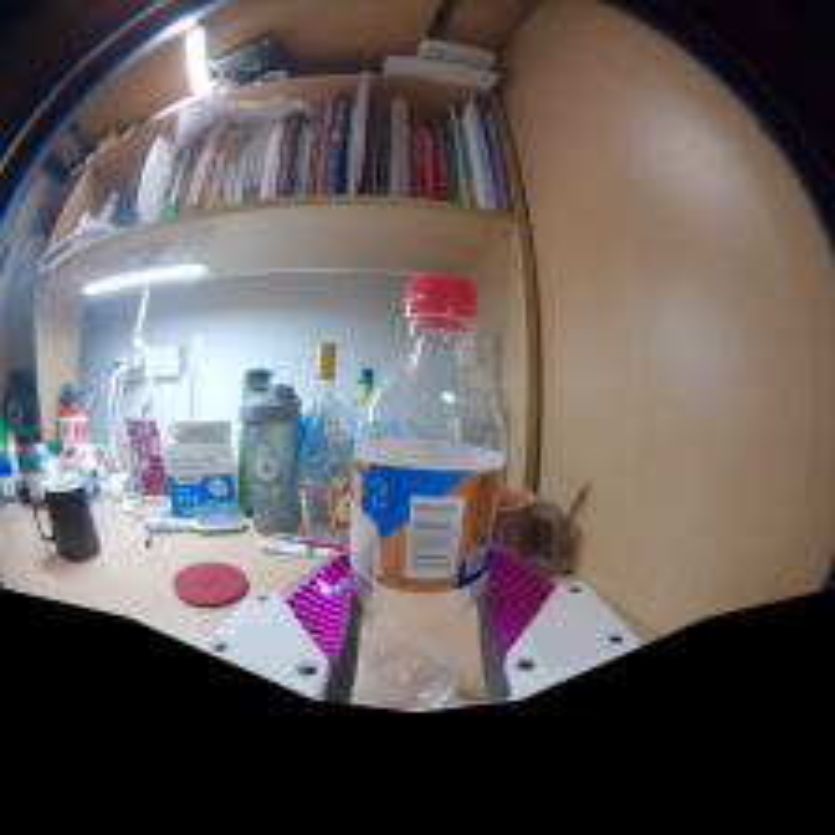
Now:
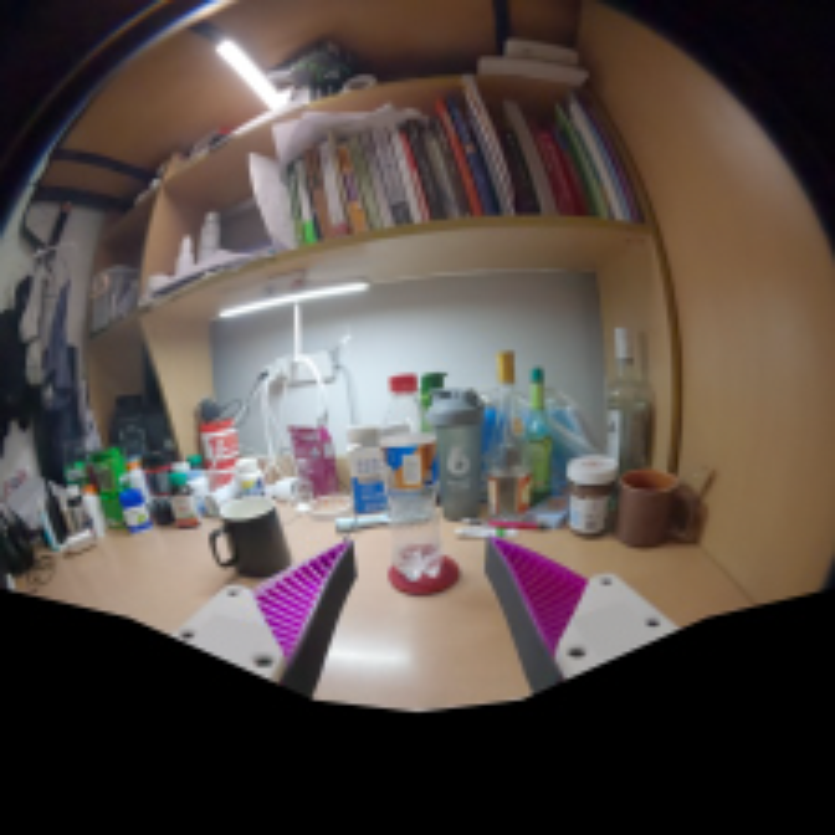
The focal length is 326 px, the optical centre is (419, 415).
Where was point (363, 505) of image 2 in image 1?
[178, 507]
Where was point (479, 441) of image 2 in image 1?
[292, 444]
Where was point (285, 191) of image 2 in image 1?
[169, 174]
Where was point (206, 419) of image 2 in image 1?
[65, 403]
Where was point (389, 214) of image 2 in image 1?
[240, 195]
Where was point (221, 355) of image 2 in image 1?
[90, 341]
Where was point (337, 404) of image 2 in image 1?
[178, 404]
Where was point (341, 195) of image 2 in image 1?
[205, 176]
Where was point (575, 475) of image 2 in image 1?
hidden
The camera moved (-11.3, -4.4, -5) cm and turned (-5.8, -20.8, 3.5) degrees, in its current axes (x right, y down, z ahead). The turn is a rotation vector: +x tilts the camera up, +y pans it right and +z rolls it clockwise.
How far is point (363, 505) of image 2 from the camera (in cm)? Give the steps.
Same point in image 1: (178, 507)
Lens distortion: too large to triangulate
Depth ≈ 60.2 cm
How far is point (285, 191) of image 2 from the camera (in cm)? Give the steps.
Same point in image 1: (169, 174)
Lens distortion: too large to triangulate
Depth ≈ 47.4 cm
